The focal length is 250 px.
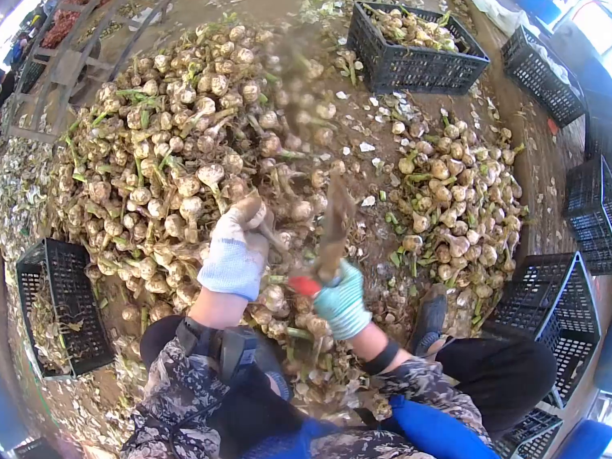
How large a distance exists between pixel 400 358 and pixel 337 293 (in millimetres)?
131

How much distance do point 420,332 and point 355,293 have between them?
39.6 centimetres

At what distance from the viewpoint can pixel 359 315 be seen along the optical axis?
0.302m

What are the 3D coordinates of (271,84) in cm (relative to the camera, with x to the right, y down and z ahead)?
(-10.2, -41.8, 62.6)

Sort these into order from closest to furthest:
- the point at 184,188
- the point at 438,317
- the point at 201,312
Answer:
the point at 201,312, the point at 184,188, the point at 438,317

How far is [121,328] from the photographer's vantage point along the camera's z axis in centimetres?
58.0

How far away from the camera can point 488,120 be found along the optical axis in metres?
0.757

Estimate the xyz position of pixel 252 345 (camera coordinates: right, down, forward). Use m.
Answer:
(-0.054, 0.116, 0.227)

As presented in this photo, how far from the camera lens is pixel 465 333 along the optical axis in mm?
613

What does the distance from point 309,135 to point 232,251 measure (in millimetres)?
507

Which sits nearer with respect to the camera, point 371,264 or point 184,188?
point 184,188

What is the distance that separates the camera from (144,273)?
1.739 feet

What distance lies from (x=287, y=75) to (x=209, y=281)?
0.671m

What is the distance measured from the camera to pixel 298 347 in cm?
54.9

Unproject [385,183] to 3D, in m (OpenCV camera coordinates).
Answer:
(0.226, -0.132, 0.677)

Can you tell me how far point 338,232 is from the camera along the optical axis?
0.644m

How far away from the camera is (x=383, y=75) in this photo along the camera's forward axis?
64.7cm

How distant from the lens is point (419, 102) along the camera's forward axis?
29.01 inches

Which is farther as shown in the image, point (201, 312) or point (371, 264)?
point (371, 264)

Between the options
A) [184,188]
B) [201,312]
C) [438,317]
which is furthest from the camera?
[438,317]

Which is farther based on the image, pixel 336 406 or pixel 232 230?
pixel 336 406

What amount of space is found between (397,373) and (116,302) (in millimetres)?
812

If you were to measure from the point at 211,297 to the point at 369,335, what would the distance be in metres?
0.203
